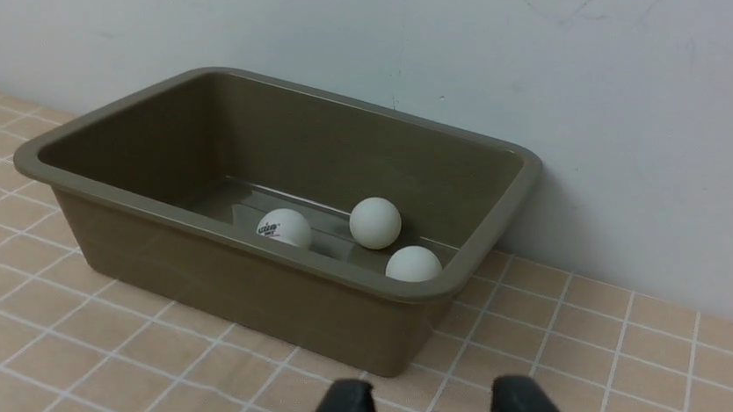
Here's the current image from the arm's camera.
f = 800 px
Question: Give the 3D distance separating pixel 39,150 and pixel 177,67. Report lengths in centimetres.
Answer: About 22 cm

Question: Compared with pixel 96,229, is pixel 177,67 farther from the camera?
Answer: Yep

Question: What's the distance to pixel 715,327 from the camera position? Report lengths in centimetres.
Answer: About 57 cm

